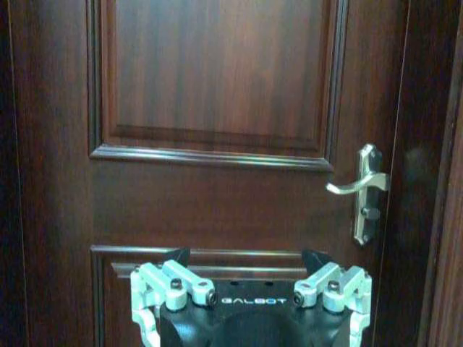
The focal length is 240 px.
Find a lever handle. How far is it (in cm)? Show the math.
Pixel: (380, 180)
Opposite edges: (325, 186), (389, 180)
Span in the image = √((389 − 325)² + (186 − 180)²) = 64 px
Actual span ≈ 11.2 cm
Depth = focal length × actual span ÷ span in the image = 240 × 11.2 ÷ 64 = 42.0 cm
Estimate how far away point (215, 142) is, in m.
0.396
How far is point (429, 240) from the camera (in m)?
0.366
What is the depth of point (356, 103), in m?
0.412
